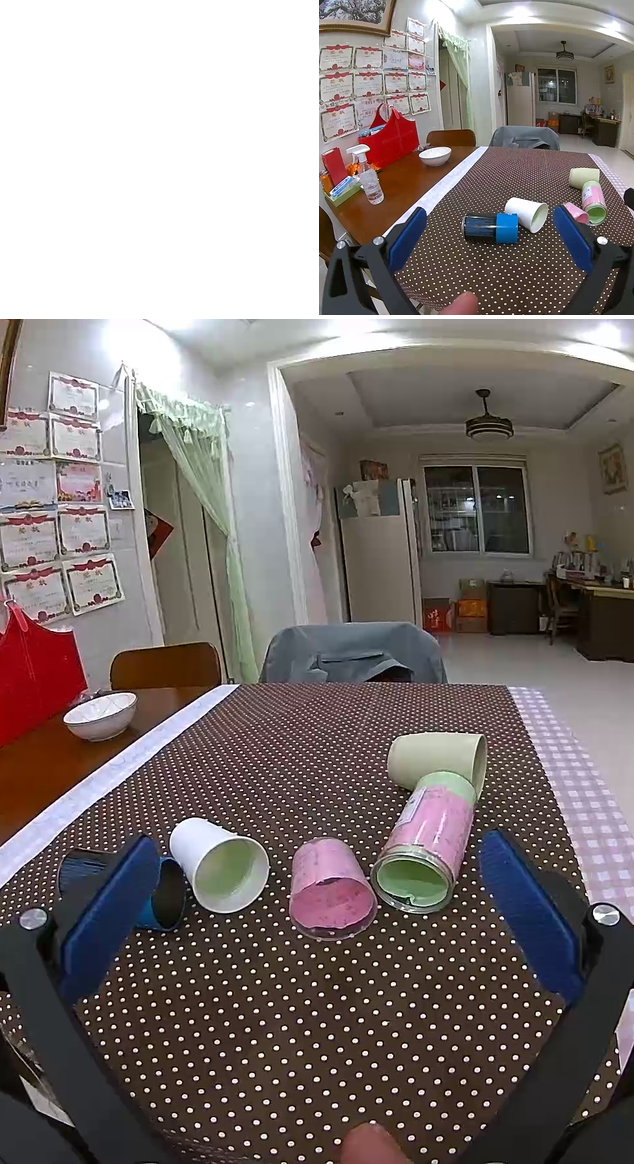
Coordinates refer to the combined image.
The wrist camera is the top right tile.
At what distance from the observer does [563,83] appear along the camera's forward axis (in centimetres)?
392.4

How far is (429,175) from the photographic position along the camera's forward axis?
65.2 centimetres

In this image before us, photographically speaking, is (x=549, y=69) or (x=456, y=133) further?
(x=549, y=69)

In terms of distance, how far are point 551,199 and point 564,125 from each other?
14.731 feet

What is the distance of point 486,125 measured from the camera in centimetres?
255.8

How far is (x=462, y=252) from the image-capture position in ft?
0.917

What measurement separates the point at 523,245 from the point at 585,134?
484.6 cm

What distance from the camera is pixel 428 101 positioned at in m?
1.468

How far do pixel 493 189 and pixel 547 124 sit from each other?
4601 mm

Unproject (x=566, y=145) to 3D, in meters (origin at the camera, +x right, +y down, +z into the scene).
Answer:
(2.017, -0.281, 3.056)

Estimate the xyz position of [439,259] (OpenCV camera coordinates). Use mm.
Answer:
(-80, 209, 262)

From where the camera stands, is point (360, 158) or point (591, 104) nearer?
point (360, 158)

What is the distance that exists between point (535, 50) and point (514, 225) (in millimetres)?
4939

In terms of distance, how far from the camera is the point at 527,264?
230mm

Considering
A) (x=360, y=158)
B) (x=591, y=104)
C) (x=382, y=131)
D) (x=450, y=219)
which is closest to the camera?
(x=450, y=219)

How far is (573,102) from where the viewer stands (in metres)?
3.991

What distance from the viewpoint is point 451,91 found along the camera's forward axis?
2.391 metres
